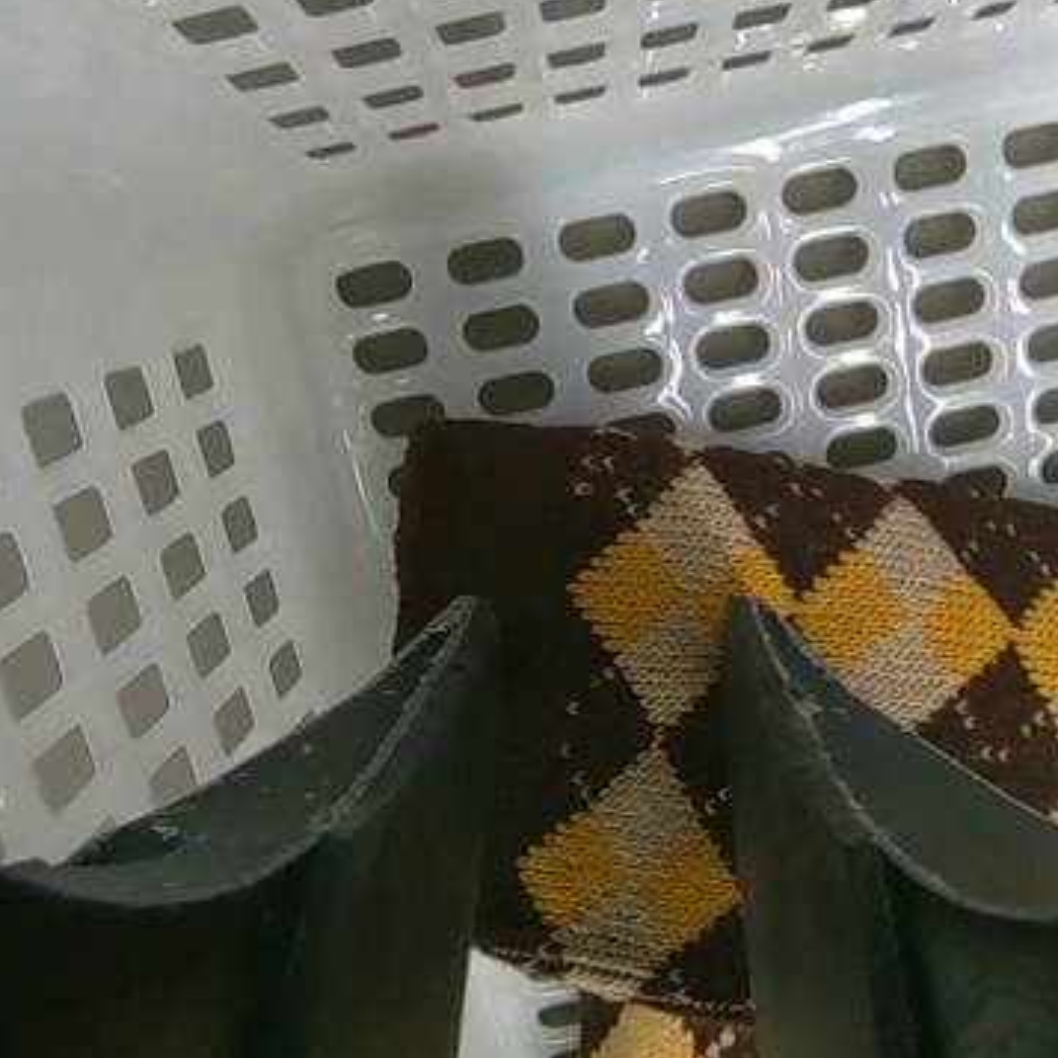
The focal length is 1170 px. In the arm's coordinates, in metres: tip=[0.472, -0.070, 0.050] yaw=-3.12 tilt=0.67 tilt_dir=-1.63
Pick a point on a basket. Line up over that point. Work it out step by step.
Basket: at (1047, 120)
Spot straight below the gripper: (606, 613)
Gap right in the picture ≈ 0.062 m
Gap up in the picture ≈ 0.066 m
Picture right, in the arm's axes = (cos(yaw), sin(yaw)) = (cos(-3.12), sin(-3.12)) = (-1.000, -0.022)
Picture up, in the arm's axes = (-sin(yaw), cos(yaw)) = (0.022, -1.000)
Move = gap right × picture right + gap up × picture up = 0.062 × (-1.000, -0.022) + 0.066 × (0.022, -1.000) = (-0.061, -0.067) m
Target = tip + move = (0.472, -0.070) + (-0.061, -0.067) = (0.411, -0.137) m
Length of the move = √((-0.061)² + (-0.067)²) = 0.091 m
Lined up before the move (within 0.02 m)? 0.091 ≥ 0.02, so no
